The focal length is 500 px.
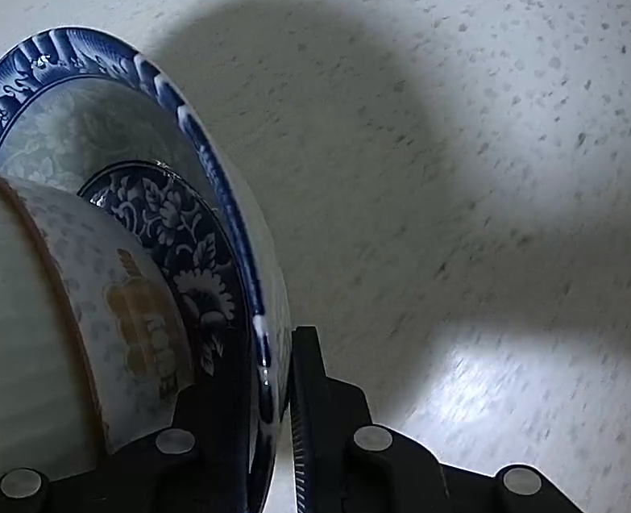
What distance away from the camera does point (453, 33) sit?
5.86 inches

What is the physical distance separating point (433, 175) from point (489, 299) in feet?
0.144

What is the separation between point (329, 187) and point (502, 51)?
77mm

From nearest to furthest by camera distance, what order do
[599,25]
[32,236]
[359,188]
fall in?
[32,236] < [599,25] < [359,188]

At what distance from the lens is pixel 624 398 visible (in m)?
0.130

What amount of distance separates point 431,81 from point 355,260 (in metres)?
0.066

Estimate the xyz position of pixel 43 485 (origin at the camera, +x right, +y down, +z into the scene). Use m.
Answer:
(-0.043, 0.039, 0.066)

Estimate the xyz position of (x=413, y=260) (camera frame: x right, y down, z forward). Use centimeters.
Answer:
(3.3, 0.2, 16.3)

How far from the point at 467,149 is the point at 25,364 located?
0.136 m

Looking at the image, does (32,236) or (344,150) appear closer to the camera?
(32,236)

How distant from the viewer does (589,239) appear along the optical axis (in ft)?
0.441

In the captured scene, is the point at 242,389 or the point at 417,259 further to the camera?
the point at 417,259

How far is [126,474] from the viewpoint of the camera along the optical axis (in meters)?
0.071

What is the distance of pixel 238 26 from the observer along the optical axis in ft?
0.628

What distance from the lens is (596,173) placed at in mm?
131

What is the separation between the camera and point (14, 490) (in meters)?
0.063

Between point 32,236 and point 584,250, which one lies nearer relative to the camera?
point 32,236

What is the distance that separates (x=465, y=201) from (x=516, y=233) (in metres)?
0.020

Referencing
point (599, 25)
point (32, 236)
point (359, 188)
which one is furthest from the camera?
point (359, 188)

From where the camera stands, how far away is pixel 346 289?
17.6 centimetres

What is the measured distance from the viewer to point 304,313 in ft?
0.605

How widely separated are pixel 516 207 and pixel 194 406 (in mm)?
110

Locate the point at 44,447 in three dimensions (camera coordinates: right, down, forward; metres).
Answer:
(-0.050, 0.038, 0.080)
